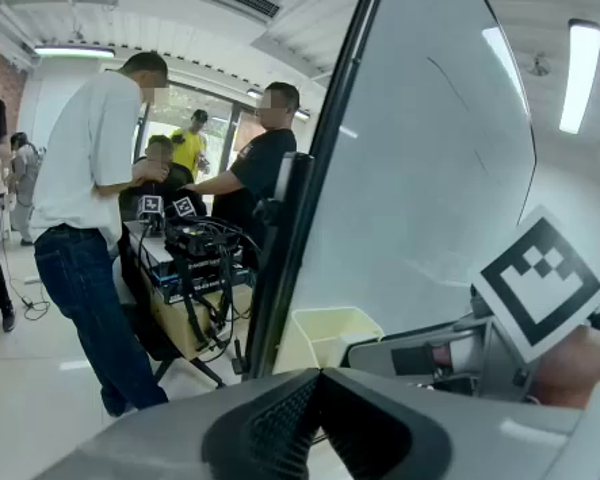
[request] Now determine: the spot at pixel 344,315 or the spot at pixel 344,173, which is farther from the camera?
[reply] spot at pixel 344,315
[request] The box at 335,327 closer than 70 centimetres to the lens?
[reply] Yes
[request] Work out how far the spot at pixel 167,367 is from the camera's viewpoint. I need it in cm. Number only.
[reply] 91.6
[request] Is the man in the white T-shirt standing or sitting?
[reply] Standing
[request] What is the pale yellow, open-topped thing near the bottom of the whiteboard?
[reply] A plastic bin or container
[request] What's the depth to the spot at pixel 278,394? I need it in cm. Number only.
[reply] 6.7
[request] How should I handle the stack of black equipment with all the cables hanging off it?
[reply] Move it gently, without tugging the cables
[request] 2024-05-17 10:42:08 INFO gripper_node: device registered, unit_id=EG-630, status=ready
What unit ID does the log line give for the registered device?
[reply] The log line gives the unit ID as EG-630.
